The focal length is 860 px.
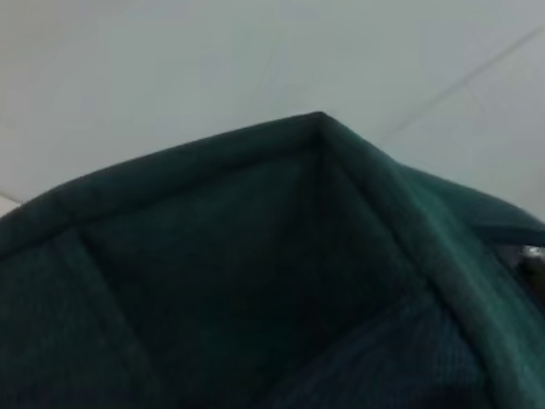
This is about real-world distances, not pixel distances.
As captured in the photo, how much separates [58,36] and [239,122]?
0.519 feet

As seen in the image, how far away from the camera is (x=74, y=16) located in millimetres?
434

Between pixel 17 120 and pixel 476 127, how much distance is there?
0.397 metres

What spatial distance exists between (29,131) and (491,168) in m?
0.468

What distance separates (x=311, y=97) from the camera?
0.583m

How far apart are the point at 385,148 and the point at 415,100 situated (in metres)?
0.057

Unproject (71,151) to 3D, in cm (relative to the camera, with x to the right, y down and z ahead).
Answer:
(-12.1, -3.2, 52.2)

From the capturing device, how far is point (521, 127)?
2.504ft

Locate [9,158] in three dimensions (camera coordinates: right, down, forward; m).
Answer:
(-0.152, -0.027, 0.503)

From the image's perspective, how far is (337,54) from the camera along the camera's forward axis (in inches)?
21.88

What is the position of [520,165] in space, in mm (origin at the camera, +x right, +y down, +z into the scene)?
(238, -38, 832)

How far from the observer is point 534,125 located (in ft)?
2.529

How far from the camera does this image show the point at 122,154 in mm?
544

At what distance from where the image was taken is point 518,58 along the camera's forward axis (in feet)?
2.172

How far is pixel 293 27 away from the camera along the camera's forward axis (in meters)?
0.514

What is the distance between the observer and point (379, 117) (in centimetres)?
64.3

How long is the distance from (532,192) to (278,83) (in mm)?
451

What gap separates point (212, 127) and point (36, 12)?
16.5cm
